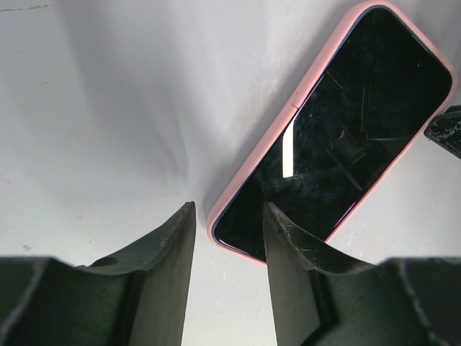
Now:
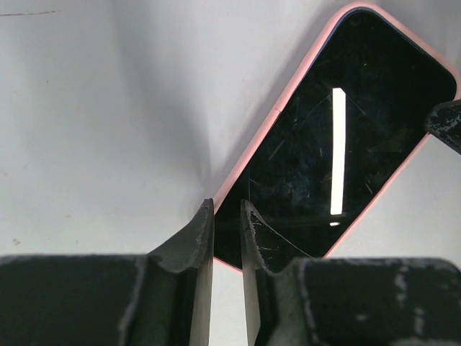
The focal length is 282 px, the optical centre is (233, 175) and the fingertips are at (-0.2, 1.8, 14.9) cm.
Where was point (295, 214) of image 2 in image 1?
[304, 203]
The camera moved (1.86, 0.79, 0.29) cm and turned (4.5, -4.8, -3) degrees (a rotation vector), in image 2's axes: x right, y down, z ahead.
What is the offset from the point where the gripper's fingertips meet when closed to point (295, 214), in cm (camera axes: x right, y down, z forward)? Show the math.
In image 1: (304, 203)
Lens distortion: small
With the camera's turn undone = (304, 203) rotated by (-4.5, 4.8, 3) degrees = (328, 231)
Shift in x = 328 - 295 = 33 px
Pixels from centre = 328 - 233 = 95 px
Depth = (focal length * move right - pixels from centre * move ahead) / shift = (282 * 1.86 - 95 * 0.29) / 33 = (524.52 - 27.55) / 33 = 496.97 / 33 = 15.1 cm
Right of the camera = (x - centre x) * depth / focal length = (295 - 233) * 15.1 / 282 = 3.3 cm
Down from the camera = (y - centre y) * depth / focal length = (214 - 175) * 15.1 / 282 = 2.1 cm
From the fingertips = (right, down, depth) - fingertips = (3.3, 2.1, 15.1) - (-0.2, 1.8, 14.9) = (3.5, 0.3, 0.2) cm
Would closing now pinch that exact spot? maybe
